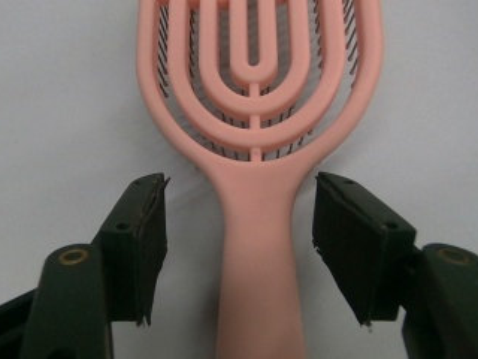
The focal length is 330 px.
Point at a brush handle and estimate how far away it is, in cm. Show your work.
Pixel: (260, 328)
Opposite edges: (223, 268), (295, 268)
Size in the image = 295 − 223 = 72 px
True size ≈ 2.0 cm
Distance from the camera = focal length × true size / size in the image = 330 × 2.0 / 72 = 9.2 cm
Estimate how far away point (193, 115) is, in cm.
9.9
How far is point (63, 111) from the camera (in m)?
0.134
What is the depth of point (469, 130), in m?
0.124
